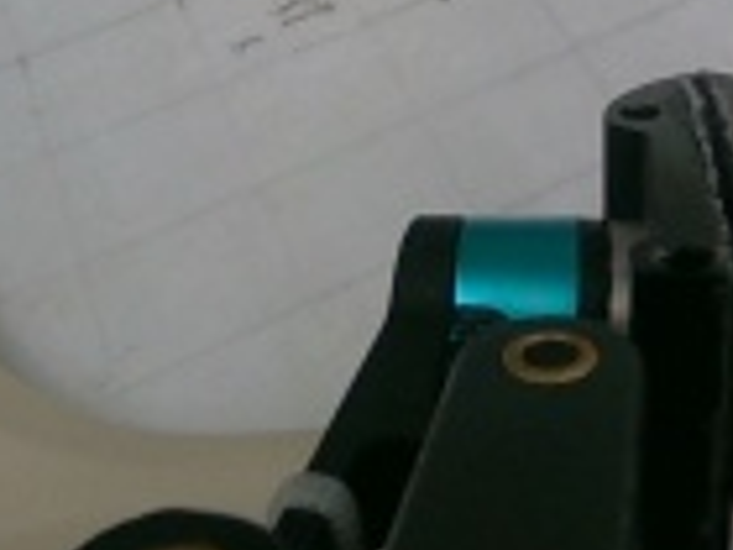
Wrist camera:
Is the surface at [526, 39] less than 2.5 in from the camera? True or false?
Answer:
false
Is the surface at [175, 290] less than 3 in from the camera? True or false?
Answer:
false
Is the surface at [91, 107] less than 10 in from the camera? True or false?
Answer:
true
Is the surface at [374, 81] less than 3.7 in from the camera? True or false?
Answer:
false
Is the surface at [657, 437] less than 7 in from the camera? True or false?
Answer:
true
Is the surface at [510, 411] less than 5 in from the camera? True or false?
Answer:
true
